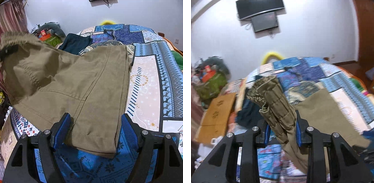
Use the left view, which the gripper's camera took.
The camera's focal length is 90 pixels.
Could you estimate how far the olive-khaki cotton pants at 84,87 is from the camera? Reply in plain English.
The olive-khaki cotton pants at 84,87 sits 17.1 centimeters from the camera.
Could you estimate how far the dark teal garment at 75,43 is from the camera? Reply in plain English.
The dark teal garment at 75,43 sits 48.1 centimeters from the camera.
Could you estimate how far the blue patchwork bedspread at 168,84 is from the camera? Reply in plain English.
The blue patchwork bedspread at 168,84 sits 14.9 centimeters from the camera.
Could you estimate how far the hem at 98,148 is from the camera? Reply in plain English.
The hem at 98,148 sits 9.3 centimeters from the camera.
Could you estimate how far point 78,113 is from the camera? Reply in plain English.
Point 78,113 sits 13.1 centimeters from the camera.
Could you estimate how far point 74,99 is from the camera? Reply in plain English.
Point 74,99 sits 15.0 centimeters from the camera.
